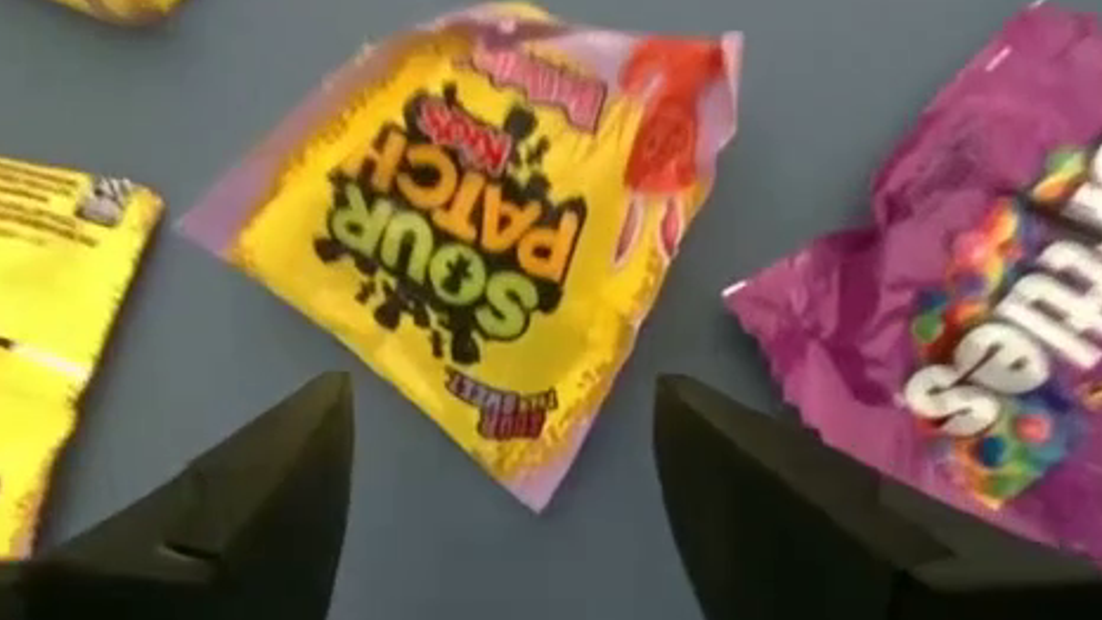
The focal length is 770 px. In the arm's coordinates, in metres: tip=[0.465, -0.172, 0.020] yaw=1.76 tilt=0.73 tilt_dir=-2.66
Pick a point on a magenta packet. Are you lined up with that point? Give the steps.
Magenta packet: pixel (1003, 315)
Where the gripper would land, going straight down: (522, 410)
Offset right in the image ≈ 0.068 m
Offset up in the image ≈ 0.011 m
Image right, in the arm's axes = (cos(yaw), sin(yaw)) = (cos(1.76), sin(1.76)) = (-0.188, 0.982)
Image up, in the arm's axes = (-sin(yaw), cos(yaw)) = (-0.982, -0.188)
Move = offset right × image right + offset up × image up = 0.068 × (-0.188, 0.982) + 0.011 × (-0.982, -0.188) = (-0.024, 0.065) m
Target = tip + move = (0.465, -0.172) + (-0.024, 0.065) = (0.441, -0.107) m
Length of the move = √((-0.024)² + 0.065²) = 0.069 m
Lined up (within 0.02 m)? 0.069 ≥ 0.02, so no
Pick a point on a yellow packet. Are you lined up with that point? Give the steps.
Yellow packet: pixel (471, 247)
Where the gripper would land, going straight down: (522, 410)
Offset right in the image ≈ -0.005 m
Offset up in the image ≈ 0.022 m
Image right, in the arm's axes = (cos(yaw), sin(yaw)) = (cos(1.76), sin(1.76)) = (-0.188, 0.982)
Image up, in the arm's axes = (-sin(yaw), cos(yaw)) = (-0.982, -0.188)
Move = offset right × image right + offset up × image up = -0.005 × (-0.188, 0.982) + 0.022 × (-0.982, -0.188) = (-0.021, -0.009) m
Target = tip + move = (0.465, -0.172) + (-0.021, -0.009) = (0.444, -0.181) m
Length of the move = √((-0.021)² + (-0.009)²) = 0.023 m
Lined up (within 0.02 m)? 0.023 ≥ 0.02, so no
